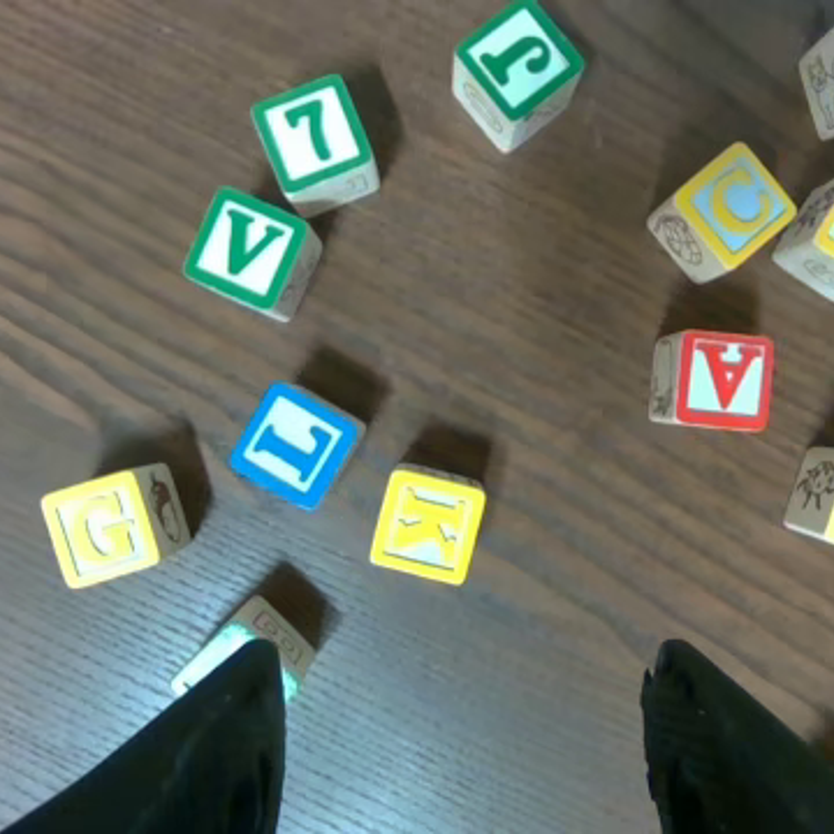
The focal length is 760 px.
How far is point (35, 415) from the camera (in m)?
0.256
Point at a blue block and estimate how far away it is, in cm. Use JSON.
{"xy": [302, 436], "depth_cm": 22.9}
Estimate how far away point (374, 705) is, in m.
0.261
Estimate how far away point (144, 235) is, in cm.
25.7
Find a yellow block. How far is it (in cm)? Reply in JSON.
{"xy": [432, 501], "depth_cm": 23.0}
